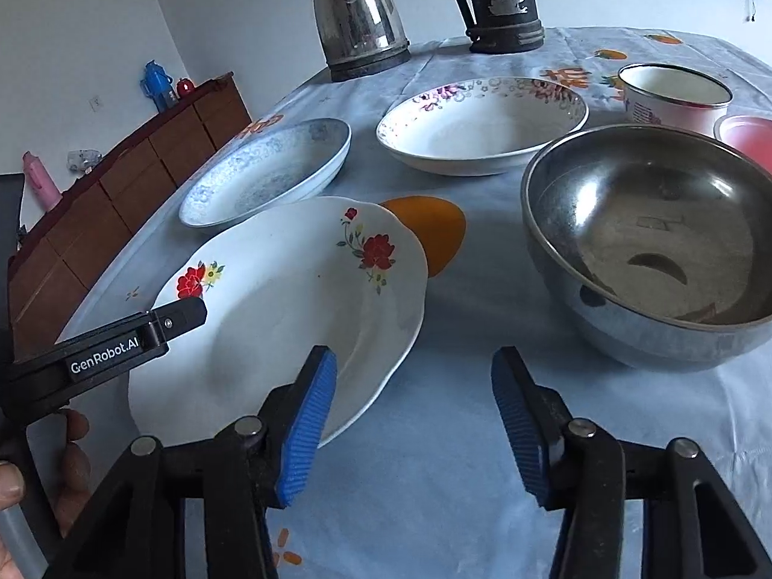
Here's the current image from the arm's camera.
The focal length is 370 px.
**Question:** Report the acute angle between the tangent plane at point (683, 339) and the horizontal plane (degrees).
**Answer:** approximately 89°

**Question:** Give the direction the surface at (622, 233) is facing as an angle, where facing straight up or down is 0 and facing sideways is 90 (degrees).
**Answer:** approximately 31°

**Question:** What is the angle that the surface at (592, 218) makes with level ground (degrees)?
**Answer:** approximately 43°

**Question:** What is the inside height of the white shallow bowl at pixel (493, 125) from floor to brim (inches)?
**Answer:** approximately 1.2 in

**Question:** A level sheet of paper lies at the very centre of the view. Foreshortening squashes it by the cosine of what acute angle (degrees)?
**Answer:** approximately 46°

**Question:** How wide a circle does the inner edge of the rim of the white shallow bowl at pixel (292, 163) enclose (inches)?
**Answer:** approximately 6.7 in

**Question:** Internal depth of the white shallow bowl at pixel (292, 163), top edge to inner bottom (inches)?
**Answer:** approximately 1.1 in

